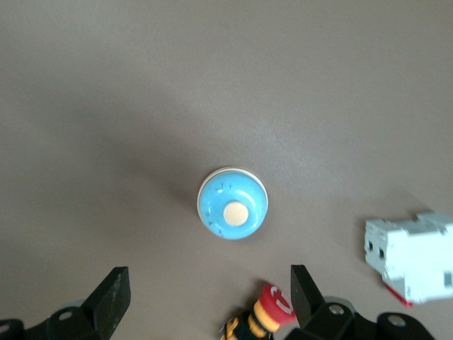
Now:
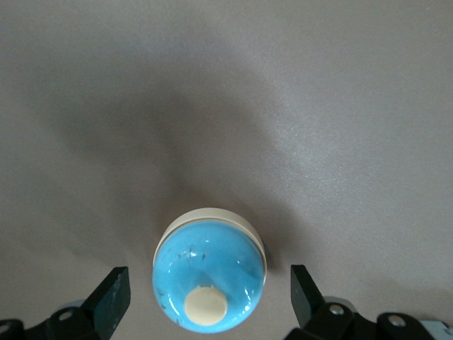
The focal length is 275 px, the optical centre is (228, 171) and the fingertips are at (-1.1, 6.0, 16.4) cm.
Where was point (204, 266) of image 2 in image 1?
[231, 191]
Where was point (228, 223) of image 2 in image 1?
[240, 171]
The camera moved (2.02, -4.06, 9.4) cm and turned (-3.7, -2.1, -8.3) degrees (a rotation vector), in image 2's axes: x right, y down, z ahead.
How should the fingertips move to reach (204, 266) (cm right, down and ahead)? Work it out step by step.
Match in image 1: (231, 191)
Lens distortion: small
With the camera's turn undone = (231, 191) rotated by (3.7, 2.1, 8.3) degrees = (239, 174)
Disparity in y = 174 - 266 = -92 px
Pixels from centre = 174 - 171 = 3 px
Depth = (focal length × move down - pixels from centre × move ahead) / disparity = (275 × (-4.06) - 3 × 9.4) / (-92) = (-1116.5 - 28.2) / (-92) = -1144.7 / (-92) = 12.4 cm
Right of the camera = (x - centre x) × depth / focal length = (204 - 228) × 12.4 / 275 = -1.1 cm
Down from the camera = (y - centre y) × depth / focal length = (266 - 171) × 12.4 / 275 = 4.3 cm
Offset = (right, down, depth) - fingertips = (-1.1, 4.3, 12.4) - (-1.1, 6.0, 16.4) = (0.0, -1.7, -4.0) cm
Is that point where the fingertips would close? no
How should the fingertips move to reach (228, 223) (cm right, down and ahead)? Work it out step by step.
Match in image 1: (240, 171)
Lens distortion: small
With the camera's turn undone = (240, 171) rotated by (3.7, 2.1, 8.3) degrees = (251, 156)
Disparity in y = 156 - 223 = -67 px
Pixels from centre = 156 - 171 = -15 px
Depth = (focal length × move down - pixels from centre × move ahead) / disparity = (275 × (-4.06) - (-15) × 9.4) / (-67) = (-1116.5 - (-141)) / (-67) = -975.5 / (-67) = 14.6 cm
Right of the camera = (x - centre x) × depth / focal length = (228 - 228) × 14.6 / 275 = 0.0 cm
Down from the camera = (y - centre y) × depth / focal length = (223 - 171) × 14.6 / 275 = 2.8 cm
Offset = (right, down, depth) - fingertips = (0.0, 2.8, 14.6) - (-1.1, 6.0, 16.4) = (1.1, -3.2, -1.8) cm
Is that point where the fingertips would close? no
